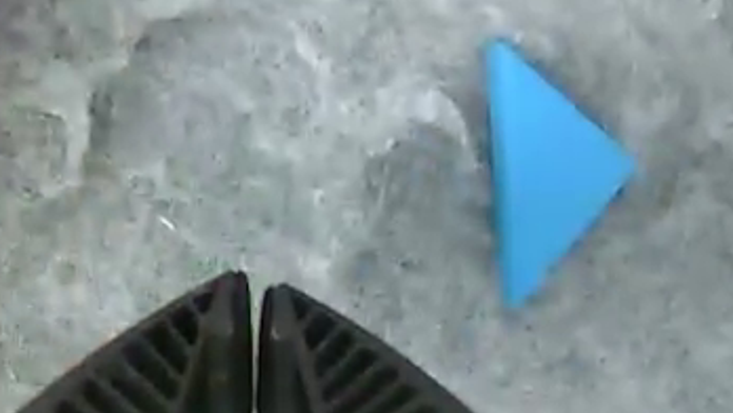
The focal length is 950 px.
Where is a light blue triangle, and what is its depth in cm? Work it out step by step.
Pixel: (561, 167)
Opposite edges: (494, 174), (633, 166)
Apparent size = √((633 − 494)² + (174 − 166)²) = 139 px
Real size ≈ 2.5 cm
Distance = focal length × real size ÷ apparent size = 950 × 2.5 ÷ 139 = 17.1 cm
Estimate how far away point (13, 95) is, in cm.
17.2
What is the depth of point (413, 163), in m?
0.17
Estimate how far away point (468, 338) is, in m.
0.18
